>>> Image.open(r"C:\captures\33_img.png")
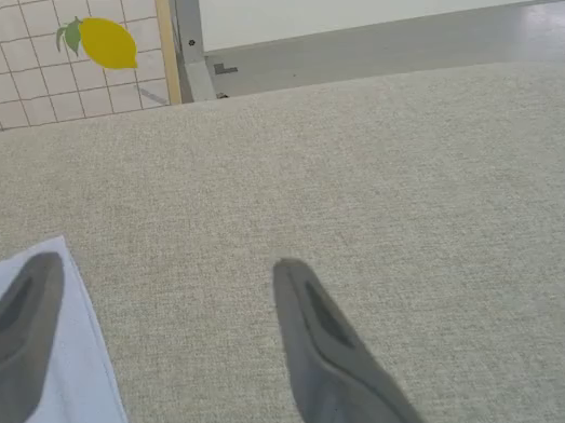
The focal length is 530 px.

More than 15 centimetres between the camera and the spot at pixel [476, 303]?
Yes.
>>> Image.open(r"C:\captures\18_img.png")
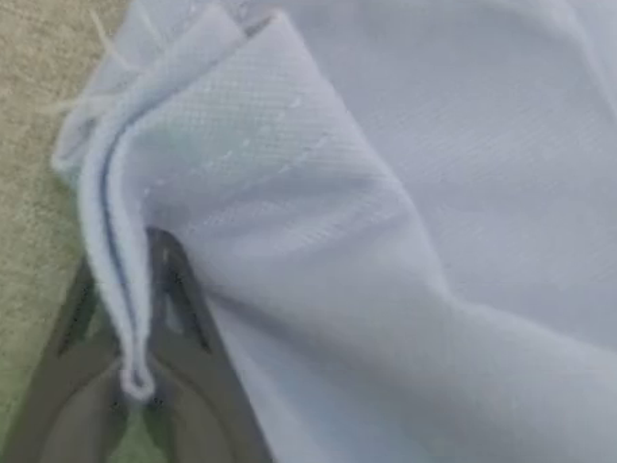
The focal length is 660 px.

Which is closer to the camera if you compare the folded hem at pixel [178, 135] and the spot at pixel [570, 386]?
The folded hem at pixel [178, 135].
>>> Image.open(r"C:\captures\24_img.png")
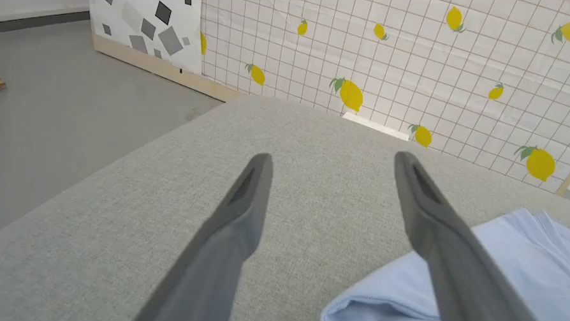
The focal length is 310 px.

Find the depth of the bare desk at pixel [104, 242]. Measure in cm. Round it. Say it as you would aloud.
Twenty-five centimetres.
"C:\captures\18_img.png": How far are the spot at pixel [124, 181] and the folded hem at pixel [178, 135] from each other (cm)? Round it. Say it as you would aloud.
One centimetre.
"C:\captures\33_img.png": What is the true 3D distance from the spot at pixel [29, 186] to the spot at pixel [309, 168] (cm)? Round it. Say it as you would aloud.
Sixteen centimetres.
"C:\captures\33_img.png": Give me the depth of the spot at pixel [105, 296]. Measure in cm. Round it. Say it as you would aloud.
Twenty-three centimetres.
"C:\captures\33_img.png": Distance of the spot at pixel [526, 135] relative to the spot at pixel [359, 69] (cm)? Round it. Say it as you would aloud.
Seventy-nine centimetres.
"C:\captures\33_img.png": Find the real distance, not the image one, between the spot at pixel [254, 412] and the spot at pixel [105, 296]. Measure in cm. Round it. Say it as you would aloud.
Eight centimetres.
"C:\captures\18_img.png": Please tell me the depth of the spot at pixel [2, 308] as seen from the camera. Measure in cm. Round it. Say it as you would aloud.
Nine centimetres.
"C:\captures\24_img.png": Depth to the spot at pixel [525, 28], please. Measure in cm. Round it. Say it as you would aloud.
Sixty-eight centimetres.
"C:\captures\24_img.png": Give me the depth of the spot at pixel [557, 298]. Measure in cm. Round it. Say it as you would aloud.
Twenty-two centimetres.
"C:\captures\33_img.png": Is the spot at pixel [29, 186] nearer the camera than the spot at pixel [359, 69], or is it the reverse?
The spot at pixel [29, 186].
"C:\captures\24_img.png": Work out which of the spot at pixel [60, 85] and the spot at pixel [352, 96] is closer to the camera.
The spot at pixel [352, 96].
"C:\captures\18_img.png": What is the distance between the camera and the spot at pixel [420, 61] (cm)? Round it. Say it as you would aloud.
Thirteen centimetres.
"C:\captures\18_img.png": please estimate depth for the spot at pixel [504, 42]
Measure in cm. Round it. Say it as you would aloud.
Thirteen centimetres.
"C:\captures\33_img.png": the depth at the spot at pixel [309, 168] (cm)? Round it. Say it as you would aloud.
Thirty centimetres.
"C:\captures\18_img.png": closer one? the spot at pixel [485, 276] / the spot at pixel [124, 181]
The spot at pixel [124, 181].
